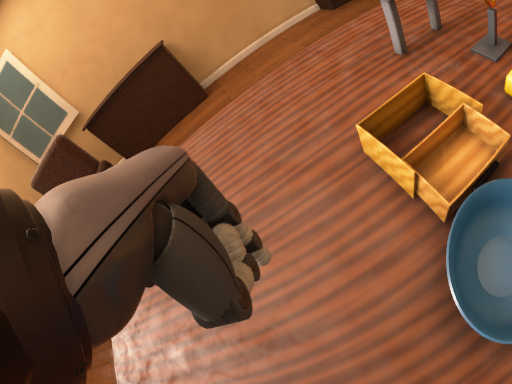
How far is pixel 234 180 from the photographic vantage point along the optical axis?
16.61 inches

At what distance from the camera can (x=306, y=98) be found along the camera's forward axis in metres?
0.433

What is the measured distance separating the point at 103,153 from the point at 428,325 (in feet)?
12.532

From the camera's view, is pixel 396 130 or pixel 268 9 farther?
pixel 268 9

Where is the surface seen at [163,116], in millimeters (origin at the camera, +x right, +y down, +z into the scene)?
(-1113, -908, 2651)

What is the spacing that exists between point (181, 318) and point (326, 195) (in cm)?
28.6

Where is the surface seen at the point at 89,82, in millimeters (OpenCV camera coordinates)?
(-2125, -1398, 2333)

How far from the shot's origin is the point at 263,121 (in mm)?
467

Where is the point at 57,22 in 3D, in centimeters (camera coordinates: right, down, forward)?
(-236.6, -202.0, 164.1)

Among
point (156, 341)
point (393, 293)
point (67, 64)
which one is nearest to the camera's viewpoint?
point (393, 293)

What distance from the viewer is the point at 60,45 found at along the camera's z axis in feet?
6.062

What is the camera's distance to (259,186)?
0.382 meters

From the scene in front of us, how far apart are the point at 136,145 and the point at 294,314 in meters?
3.038

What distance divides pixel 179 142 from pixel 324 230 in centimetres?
244.8

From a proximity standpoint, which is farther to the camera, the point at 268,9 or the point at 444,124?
the point at 268,9

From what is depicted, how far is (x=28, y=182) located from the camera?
7.628ft

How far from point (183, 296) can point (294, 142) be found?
346 millimetres

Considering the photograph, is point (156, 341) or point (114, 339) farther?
point (114, 339)

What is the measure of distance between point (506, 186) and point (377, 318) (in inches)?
7.39

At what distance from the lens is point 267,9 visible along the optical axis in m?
2.515

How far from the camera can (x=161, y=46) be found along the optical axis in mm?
2090

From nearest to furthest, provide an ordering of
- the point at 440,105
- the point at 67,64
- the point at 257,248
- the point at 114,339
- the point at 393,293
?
the point at 257,248 → the point at 393,293 → the point at 440,105 → the point at 114,339 → the point at 67,64

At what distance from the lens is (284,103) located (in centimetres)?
46.2
